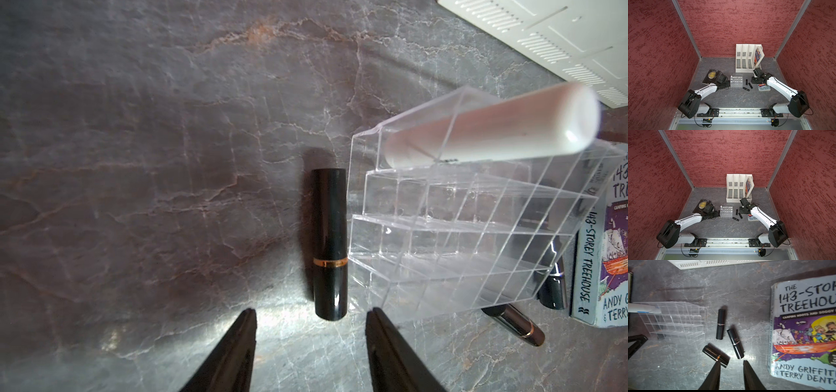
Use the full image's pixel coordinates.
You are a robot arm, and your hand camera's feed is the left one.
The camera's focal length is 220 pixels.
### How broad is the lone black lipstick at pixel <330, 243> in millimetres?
19

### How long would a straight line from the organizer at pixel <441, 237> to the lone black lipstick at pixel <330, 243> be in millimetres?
107

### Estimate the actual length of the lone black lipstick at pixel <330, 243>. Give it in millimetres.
78

